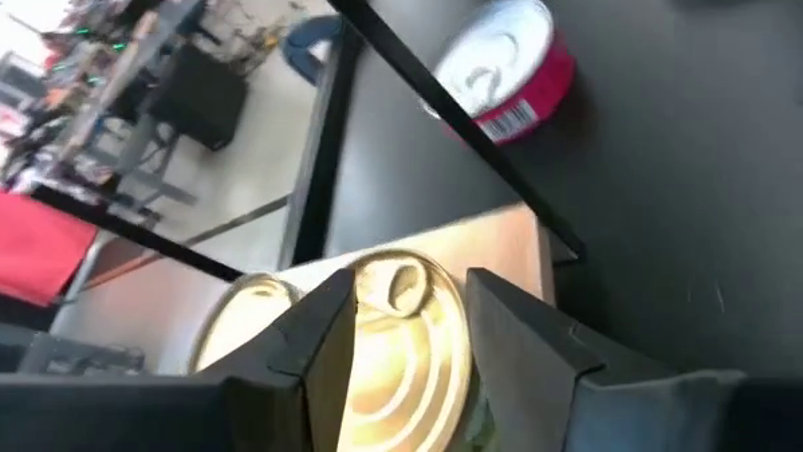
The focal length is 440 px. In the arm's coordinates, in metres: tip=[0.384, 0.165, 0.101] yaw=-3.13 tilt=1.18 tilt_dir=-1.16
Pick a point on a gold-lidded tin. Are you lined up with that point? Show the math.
Gold-lidded tin: at (394, 331)
Where the gripper would land, going straight down: (590, 386)
Gap right in the picture ≈ -0.034 m
Gap up in the picture ≈ 0.008 m
Picture right, in the arm's axes = (cos(yaw), sin(yaw)) = (cos(-3.13), sin(-3.13)) = (-1.000, -0.012)
Picture up, in the arm's axes = (-sin(yaw), cos(yaw)) = (0.012, -1.000)
Move = gap right * picture right + gap up * picture up = -0.034 * (-1.000, -0.012) + 0.008 * (0.012, -1.000) = (0.034, -0.008) m
New position = tip + move = (0.384, 0.165) + (0.034, -0.008) = (0.418, 0.157) m
Length of the move = sqrt(0.034^2 + (-0.008)^2) = 0.035 m
Lined up (within 0.02 m)? 0.035 >= 0.02, so no
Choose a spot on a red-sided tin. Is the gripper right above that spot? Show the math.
Red-sided tin: at (506, 73)
Where the gripper would land, going straight down: (590, 386)
Gap right in the picture ≈ 0.017 m, after correcting for the viewing angle (in raw pixels, the point is left of the landing spot)
Gap up in the picture ≈ 0.155 m
Picture right, in the arm's axes = (cos(yaw), sin(yaw)) = (cos(-3.13), sin(-3.13)) = (-1.000, -0.012)
Picture up, in the arm's axes = (-sin(yaw), cos(yaw)) = (0.012, -1.000)
Move = gap right * picture right + gap up * picture up = 0.017 * (-1.000, -0.012) + 0.155 * (0.012, -1.000) = (-0.015, -0.155) m
New position = tip + move = (0.384, 0.165) + (-0.015, -0.155) = (0.369, 0.010) m
Length of the move = sqrt((-0.015)^2 + (-0.155)^2) = 0.156 m
Lined up (within 0.02 m)? 0.156 >= 0.02, so no
